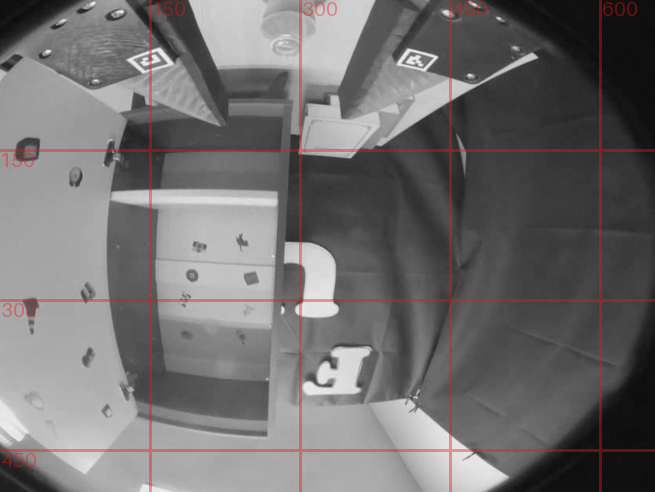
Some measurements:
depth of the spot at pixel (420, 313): 1.048 m.
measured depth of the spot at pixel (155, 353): 0.613 m.
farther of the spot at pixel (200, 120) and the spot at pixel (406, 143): The spot at pixel (406, 143).
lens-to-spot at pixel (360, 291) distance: 1.008 m.
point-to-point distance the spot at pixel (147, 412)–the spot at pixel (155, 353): 0.252 m.
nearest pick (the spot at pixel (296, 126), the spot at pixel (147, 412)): The spot at pixel (147, 412).
